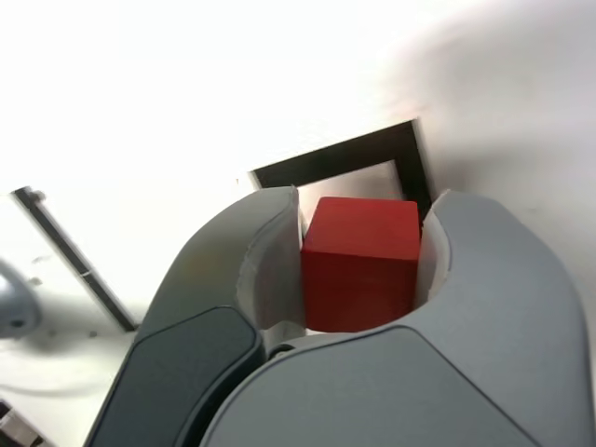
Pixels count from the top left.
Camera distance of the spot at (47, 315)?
34.6 centimeters
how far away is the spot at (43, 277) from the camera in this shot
31.6 centimeters
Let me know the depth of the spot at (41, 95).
22.3 centimeters
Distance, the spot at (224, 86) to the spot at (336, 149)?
7.0 centimeters
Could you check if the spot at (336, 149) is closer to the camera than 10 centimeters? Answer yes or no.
no
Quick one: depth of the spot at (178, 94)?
20.4 centimeters
